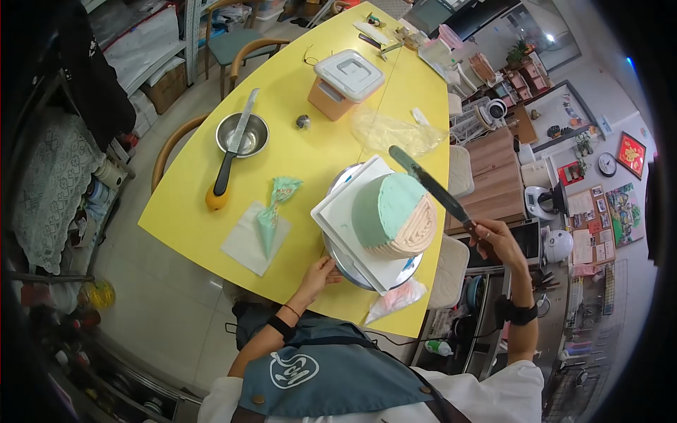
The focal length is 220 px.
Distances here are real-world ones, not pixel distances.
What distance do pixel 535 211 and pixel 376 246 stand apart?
179.3 cm

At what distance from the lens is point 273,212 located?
0.537 metres

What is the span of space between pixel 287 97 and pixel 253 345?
0.708m

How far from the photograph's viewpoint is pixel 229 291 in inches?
41.99

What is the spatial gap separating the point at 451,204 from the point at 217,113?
2.135ft

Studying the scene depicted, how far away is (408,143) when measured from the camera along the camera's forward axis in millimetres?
871

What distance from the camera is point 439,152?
3.266 ft

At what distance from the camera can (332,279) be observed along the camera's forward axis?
486mm

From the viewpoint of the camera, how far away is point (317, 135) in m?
0.677

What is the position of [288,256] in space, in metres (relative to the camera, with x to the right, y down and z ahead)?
(-0.116, 0.116, 0.542)

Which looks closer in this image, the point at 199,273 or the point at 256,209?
the point at 256,209

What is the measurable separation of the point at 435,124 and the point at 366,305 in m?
0.999

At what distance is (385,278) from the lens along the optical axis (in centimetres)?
50.5

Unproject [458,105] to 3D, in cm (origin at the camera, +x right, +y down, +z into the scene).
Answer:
(94.7, -80.7, 130.7)

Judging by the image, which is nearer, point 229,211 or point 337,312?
point 229,211

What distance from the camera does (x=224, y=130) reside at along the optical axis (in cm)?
50.1

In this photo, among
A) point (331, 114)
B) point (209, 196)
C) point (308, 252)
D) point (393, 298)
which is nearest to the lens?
point (209, 196)

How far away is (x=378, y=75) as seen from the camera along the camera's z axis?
0.654 m

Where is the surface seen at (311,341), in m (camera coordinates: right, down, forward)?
(-0.045, 0.262, 0.377)

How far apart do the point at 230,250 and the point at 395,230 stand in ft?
1.265

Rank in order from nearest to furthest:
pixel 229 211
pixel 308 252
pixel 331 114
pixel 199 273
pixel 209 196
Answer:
pixel 209 196
pixel 229 211
pixel 308 252
pixel 331 114
pixel 199 273

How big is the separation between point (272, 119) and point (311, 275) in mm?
478

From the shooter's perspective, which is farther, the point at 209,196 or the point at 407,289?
the point at 407,289
